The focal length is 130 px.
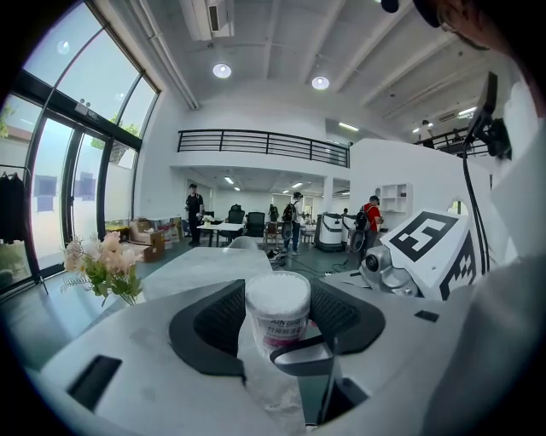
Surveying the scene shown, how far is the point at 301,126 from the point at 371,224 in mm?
3872

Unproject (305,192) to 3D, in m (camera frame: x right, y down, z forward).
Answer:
(1.659, -1.385, 6.994)

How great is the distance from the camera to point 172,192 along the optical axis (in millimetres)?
3521

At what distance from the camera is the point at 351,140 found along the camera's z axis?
4615 millimetres

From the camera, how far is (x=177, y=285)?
1.531ft

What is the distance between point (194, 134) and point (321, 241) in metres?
5.259

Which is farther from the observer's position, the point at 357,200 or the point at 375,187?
the point at 357,200

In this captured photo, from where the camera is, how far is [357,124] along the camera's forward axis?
397.4 cm

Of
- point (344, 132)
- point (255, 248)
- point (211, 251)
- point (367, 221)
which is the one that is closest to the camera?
point (211, 251)

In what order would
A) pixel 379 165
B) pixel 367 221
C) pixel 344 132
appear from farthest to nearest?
pixel 344 132, pixel 379 165, pixel 367 221

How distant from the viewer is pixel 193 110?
335.3cm

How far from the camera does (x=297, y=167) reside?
383.8 cm

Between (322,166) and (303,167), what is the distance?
0.706 metres

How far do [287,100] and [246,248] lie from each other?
5170 millimetres

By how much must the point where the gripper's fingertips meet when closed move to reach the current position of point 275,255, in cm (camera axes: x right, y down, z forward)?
(-0.7, 73.5, 247.9)

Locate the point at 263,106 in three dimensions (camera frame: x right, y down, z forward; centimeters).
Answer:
(-44.2, -385.5, 364.7)

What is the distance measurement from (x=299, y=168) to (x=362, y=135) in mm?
3758

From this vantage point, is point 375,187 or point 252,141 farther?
point 252,141

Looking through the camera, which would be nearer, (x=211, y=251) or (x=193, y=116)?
(x=211, y=251)

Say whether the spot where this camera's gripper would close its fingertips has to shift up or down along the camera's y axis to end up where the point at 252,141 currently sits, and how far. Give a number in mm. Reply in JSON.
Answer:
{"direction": "up", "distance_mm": 2486}

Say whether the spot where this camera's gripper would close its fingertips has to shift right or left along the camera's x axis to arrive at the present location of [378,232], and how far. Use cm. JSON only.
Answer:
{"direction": "right", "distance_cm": 218.0}

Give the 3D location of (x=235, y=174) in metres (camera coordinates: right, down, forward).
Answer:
(-1.581, -1.695, 4.838)

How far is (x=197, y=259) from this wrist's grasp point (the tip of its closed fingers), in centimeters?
89.4

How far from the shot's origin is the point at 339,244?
3.370 meters

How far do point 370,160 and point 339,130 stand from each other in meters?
2.446

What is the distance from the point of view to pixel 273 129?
3793 mm

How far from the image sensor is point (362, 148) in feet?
11.178
